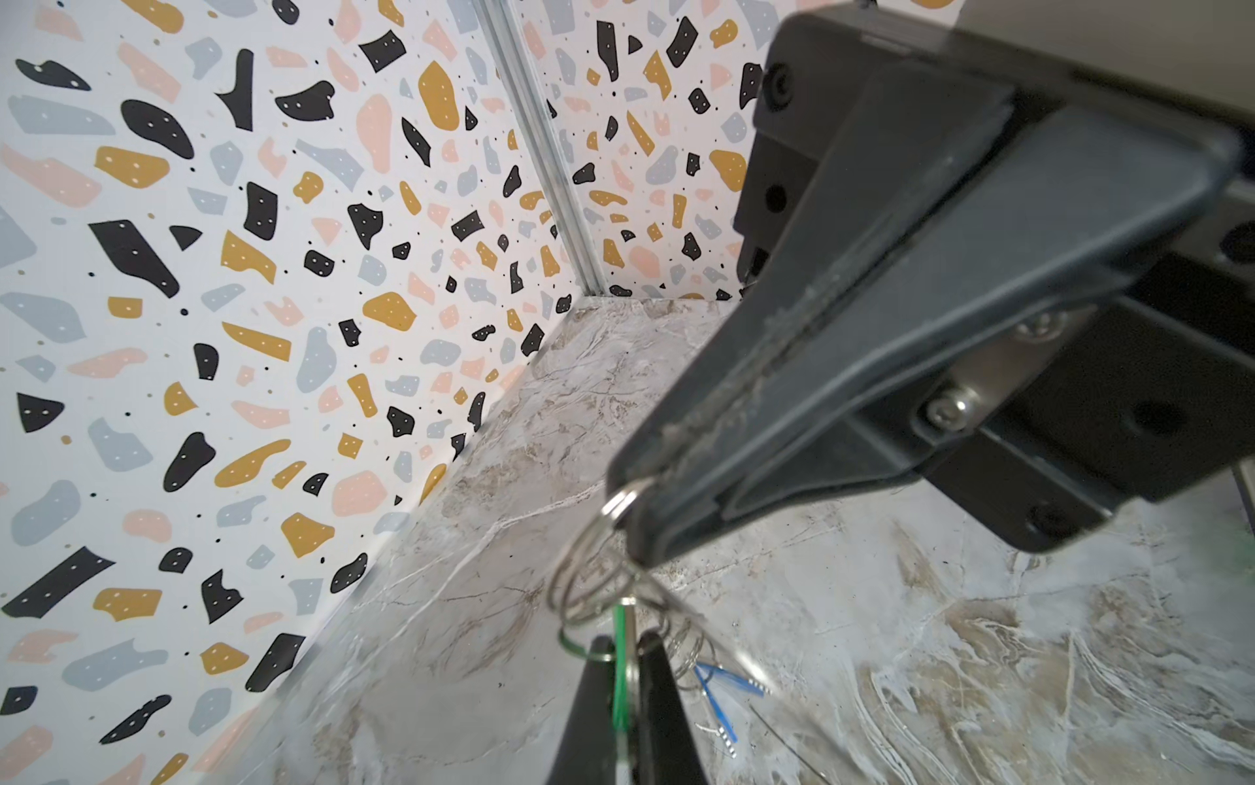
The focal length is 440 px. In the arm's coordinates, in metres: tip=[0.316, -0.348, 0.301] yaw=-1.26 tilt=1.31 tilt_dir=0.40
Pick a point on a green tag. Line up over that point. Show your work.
Green tag: pixel (619, 679)
Spot straight below the gripper: below the image
Gap right in the image ≈ 0.005 m
Gap up in the image ≈ -0.007 m (as if seen from straight overhead; perspective puts the point's pixel above the landing spot)
Image right, in the arm's axes = (cos(yaw), sin(yaw)) = (cos(-1.26), sin(-1.26)) = (0.306, -0.952)
Image up, in the arm's axes = (-sin(yaw), cos(yaw)) = (0.952, 0.306)
Move = gap right × image right + gap up × image up = 0.005 × (0.306, -0.952) + (-0.007) × (0.952, 0.306) = (-0.005, -0.007) m
Target = tip + move = (0.316, -0.348) + (-0.005, -0.007) = (0.311, -0.355) m
Distance to move = √((-0.005)² + (-0.007)²) = 0.009 m
Lined up to begin with (within 0.02 m)? 0.009 < 0.02, so yes
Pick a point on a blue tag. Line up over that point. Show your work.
Blue tag: pixel (719, 712)
Spot straight below the gripper: below the image
Gap right in the image ≈ -0.003 m
Gap up in the image ≈ 0.066 m
Image right, in the arm's axes = (cos(yaw), sin(yaw)) = (cos(-1.26), sin(-1.26)) = (0.306, -0.952)
Image up, in the arm's axes = (-sin(yaw), cos(yaw)) = (0.952, 0.306)
Move = gap right × image right + gap up × image up = -0.003 × (0.306, -0.952) + 0.066 × (0.952, 0.306) = (0.062, 0.023) m
Target = tip + move = (0.316, -0.348) + (0.062, 0.023) = (0.378, -0.325) m
Distance to move = √(0.062² + 0.023²) = 0.066 m
Lined up to begin with (within 0.02 m)? 0.066 ≥ 0.02, so no
